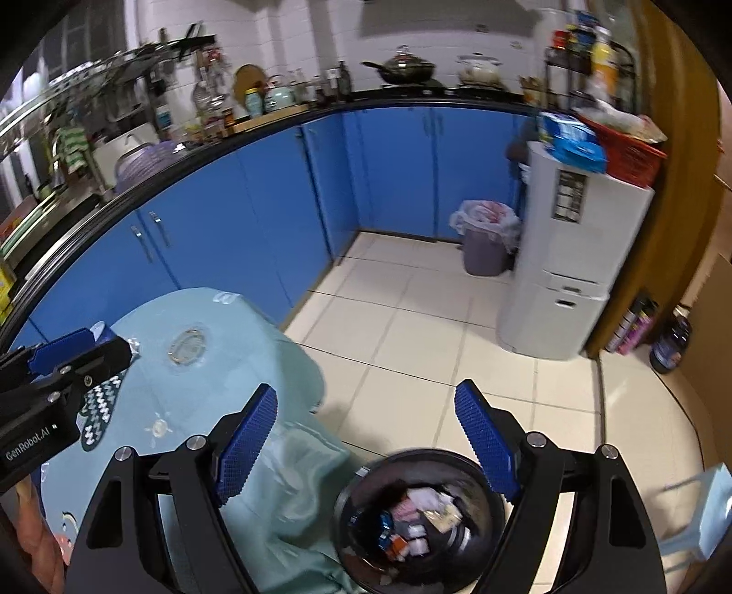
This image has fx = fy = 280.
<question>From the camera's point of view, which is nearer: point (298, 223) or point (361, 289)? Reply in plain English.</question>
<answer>Closer: point (298, 223)</answer>
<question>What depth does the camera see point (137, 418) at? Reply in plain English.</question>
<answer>25.1cm.</answer>
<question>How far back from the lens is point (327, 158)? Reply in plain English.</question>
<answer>That's 114.6cm.</answer>
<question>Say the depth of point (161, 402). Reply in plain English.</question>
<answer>That's 26.8cm.</answer>
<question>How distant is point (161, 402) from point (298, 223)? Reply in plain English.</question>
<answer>95.7cm or so.</answer>
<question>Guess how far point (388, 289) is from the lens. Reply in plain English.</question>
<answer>Approximately 127.1cm.</answer>
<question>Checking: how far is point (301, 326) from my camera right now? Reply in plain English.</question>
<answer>I'd estimate 116.4cm.</answer>
